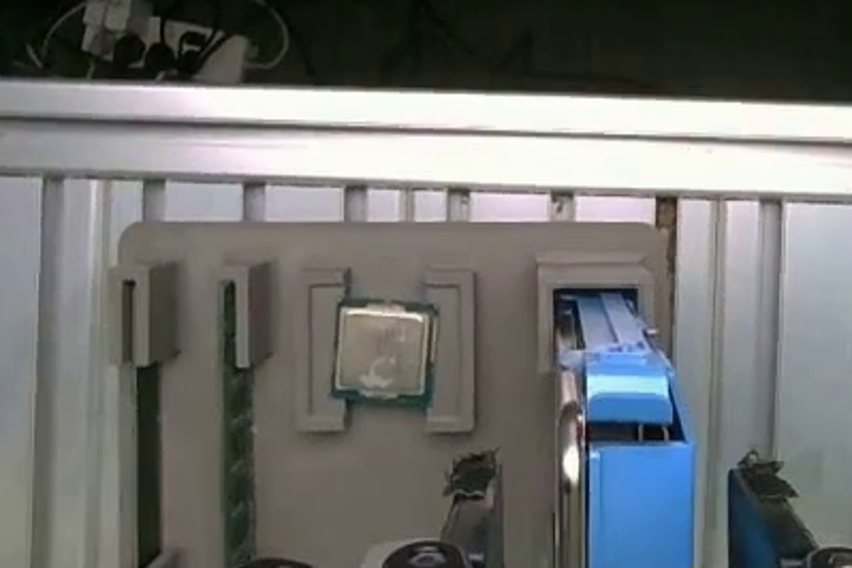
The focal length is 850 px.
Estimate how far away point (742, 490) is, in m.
0.136
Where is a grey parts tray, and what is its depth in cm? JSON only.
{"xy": [398, 280], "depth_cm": 31.2}
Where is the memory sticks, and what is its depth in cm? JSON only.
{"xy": [233, 440], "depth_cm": 29.8}
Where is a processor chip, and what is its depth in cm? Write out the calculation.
Location: (381, 351)
Endpoints: (380, 403), (387, 303)
Size in pixels = √((387 − 380)² + (403 − 303)²) = 100 px
True size ≈ 3.6 cm
Depth = focal length × true size / size in pixels = 850 × 3.6 / 100 = 30.6 cm
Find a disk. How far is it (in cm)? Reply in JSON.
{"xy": [633, 485], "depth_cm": 16.3}
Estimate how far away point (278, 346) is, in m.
0.313
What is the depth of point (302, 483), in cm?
31.5
